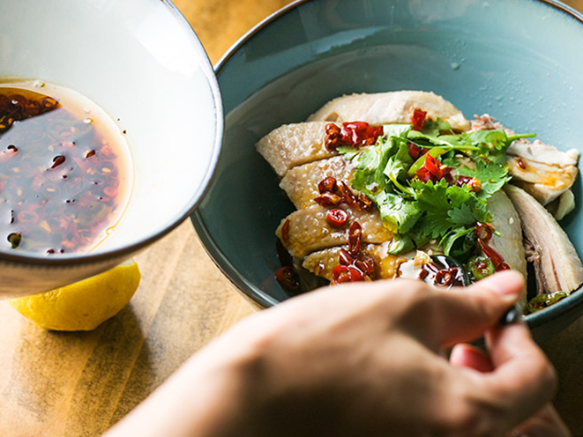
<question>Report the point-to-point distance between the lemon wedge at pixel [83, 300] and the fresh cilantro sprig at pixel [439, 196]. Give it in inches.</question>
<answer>6.0 inches</answer>
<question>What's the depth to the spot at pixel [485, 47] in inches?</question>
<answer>20.5 inches</answer>
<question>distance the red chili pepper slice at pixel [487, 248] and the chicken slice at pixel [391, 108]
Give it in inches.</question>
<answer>3.3 inches</answer>
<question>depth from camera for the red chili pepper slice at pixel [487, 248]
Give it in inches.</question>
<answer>18.1 inches</answer>
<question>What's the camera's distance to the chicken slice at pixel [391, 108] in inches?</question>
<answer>19.9 inches</answer>
